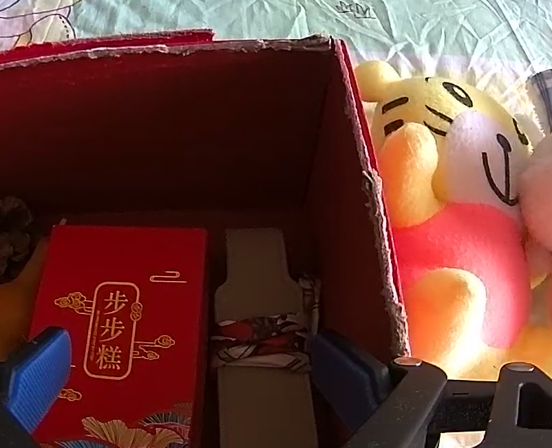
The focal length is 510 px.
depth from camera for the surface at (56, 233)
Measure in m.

0.245 metres.

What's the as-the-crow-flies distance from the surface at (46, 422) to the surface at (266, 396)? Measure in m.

The distance is about 0.102 metres.

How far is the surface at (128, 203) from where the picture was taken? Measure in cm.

About 29.1 centimetres.

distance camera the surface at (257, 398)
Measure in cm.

Looks like 23.0 centimetres.

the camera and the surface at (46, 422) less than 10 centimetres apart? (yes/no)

No.

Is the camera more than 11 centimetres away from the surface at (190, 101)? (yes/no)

Yes.

